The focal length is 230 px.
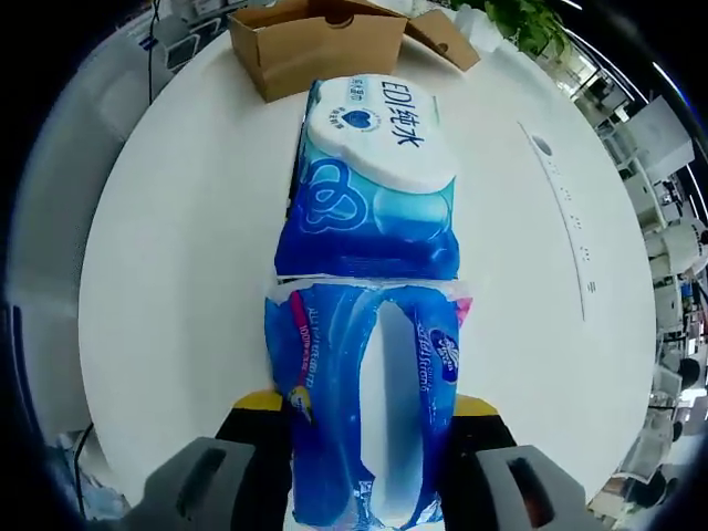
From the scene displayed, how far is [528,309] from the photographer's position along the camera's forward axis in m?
0.163

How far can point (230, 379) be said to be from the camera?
0.400 ft

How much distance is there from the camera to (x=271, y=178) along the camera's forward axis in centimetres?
15.2

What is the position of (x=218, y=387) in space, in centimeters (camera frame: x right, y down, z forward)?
(-9.6, 6.7, 11.9)

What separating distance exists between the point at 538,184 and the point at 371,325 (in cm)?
26.8

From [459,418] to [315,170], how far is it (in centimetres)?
11.6

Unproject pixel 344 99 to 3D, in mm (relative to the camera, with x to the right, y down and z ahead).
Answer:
(-11, -99, 94)

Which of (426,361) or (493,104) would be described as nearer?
(426,361)

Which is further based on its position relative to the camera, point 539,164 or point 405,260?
point 539,164

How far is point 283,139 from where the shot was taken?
160 millimetres

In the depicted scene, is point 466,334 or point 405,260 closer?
point 405,260

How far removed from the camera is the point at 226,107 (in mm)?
161

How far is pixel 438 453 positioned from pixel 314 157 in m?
0.125

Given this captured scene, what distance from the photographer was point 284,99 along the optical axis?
17.1 centimetres

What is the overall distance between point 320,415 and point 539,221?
9.88 inches

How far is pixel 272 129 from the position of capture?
0.528ft

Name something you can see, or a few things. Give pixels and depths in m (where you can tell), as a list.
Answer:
- wipes pack (371, 271): 0.100 m
- shoe box (321, 39)

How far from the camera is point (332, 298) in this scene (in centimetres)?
7.7
